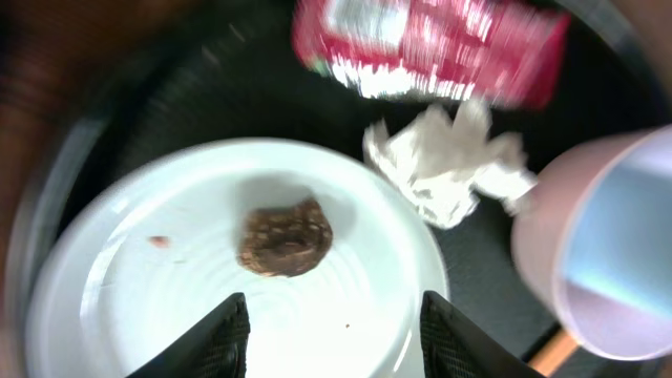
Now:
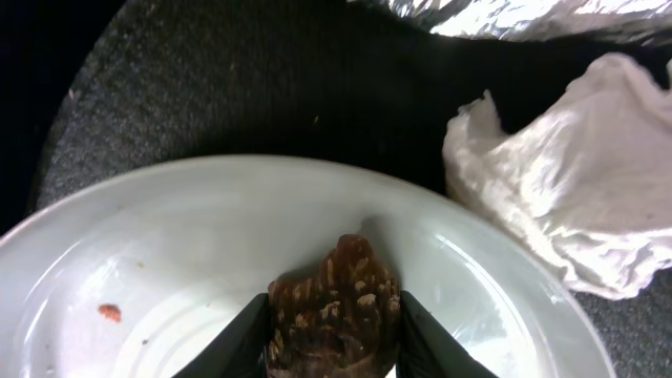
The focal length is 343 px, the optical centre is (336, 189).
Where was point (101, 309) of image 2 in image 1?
[152, 239]
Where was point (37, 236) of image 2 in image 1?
[129, 185]
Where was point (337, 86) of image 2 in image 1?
[308, 110]
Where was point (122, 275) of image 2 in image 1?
[169, 216]
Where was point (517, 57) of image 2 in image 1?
[396, 103]
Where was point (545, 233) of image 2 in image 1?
[409, 187]
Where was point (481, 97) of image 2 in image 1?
[380, 118]
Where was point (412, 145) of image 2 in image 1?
[346, 143]
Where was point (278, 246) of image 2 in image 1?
[271, 198]
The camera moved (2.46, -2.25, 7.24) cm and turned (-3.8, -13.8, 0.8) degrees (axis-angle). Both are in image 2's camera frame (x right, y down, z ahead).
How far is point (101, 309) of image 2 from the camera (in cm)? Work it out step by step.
In image 1: (152, 239)
Lens distortion: small
Corrected for the turn = (152, 239) rotated by (3.8, 13.8, -0.8) degrees = (249, 214)
Parallax in x = 249 − 101 = 148 px
Pixels from centre = 249 − 336 = -87 px
Depth = (focal length × move right − pixels from centre × move ahead) ÷ parallax = (343 × 2.46 − (-87) × 7.24) ÷ 148 = (843.78 − (-629.88)) ÷ 148 = 1473.66 ÷ 148 = 10.0 cm
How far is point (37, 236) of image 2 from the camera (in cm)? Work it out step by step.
In image 1: (129, 185)
Lens distortion: small
Corrected for the turn = (129, 185) rotated by (3.8, 13.8, -0.8) degrees = (229, 166)
Parallax in x = 229 − 37 = 192 px
Pixels from centre = 229 − 336 = -107 px
Depth = (focal length × move right − pixels from centre × move ahead) ÷ parallax = (343 × 2.46 − (-107) × 7.24) ÷ 192 = (843.78 − (-774.68)) ÷ 192 = 1618.46 ÷ 192 = 8.4 cm
